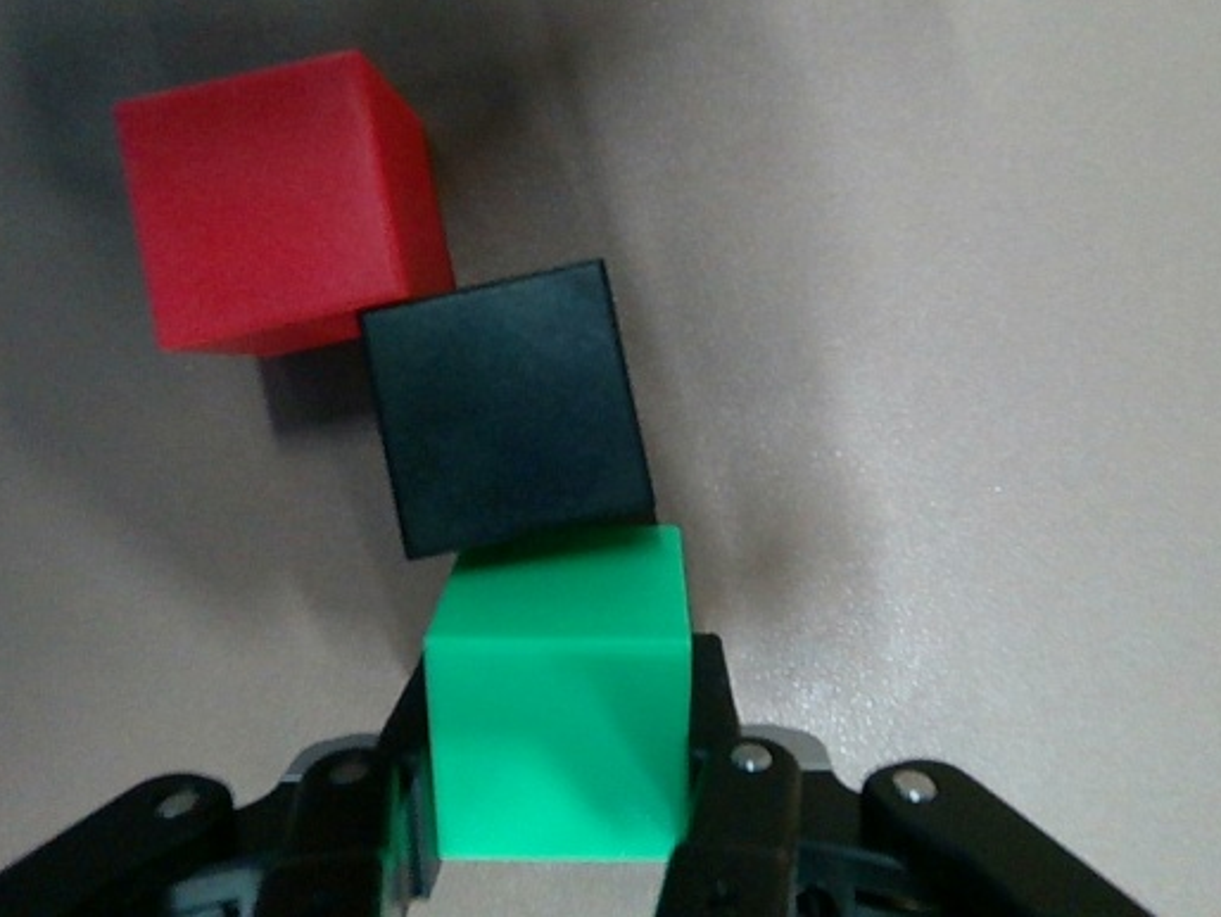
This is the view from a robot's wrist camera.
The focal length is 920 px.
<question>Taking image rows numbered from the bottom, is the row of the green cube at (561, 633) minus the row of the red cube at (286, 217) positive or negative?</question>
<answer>negative</answer>
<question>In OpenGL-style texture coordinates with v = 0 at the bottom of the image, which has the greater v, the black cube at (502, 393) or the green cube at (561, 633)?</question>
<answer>the black cube</answer>
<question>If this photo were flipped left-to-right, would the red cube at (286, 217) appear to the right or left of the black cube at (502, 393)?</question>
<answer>right</answer>
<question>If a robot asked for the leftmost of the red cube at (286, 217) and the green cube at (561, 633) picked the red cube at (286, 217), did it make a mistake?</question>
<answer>no</answer>
